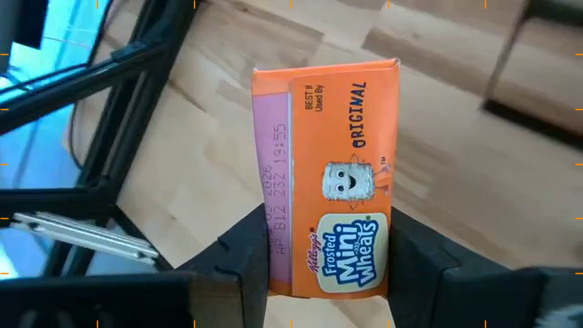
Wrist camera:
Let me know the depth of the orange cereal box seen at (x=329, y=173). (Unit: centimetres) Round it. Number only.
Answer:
8
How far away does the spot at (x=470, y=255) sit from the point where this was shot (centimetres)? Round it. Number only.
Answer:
7
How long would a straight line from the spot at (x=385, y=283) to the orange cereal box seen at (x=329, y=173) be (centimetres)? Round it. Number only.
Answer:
4
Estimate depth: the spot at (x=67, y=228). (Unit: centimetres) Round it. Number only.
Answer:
34
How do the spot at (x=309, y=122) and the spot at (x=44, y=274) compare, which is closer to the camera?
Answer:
spot at (x=309, y=122)
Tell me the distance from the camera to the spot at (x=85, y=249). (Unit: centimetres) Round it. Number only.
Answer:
43
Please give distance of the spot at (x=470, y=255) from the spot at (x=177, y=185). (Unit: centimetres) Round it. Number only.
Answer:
35
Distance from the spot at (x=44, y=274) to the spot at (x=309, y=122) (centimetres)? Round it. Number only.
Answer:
57
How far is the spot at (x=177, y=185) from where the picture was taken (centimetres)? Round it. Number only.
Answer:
36
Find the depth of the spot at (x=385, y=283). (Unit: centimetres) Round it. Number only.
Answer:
9
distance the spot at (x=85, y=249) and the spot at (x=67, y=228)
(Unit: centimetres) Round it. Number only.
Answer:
11
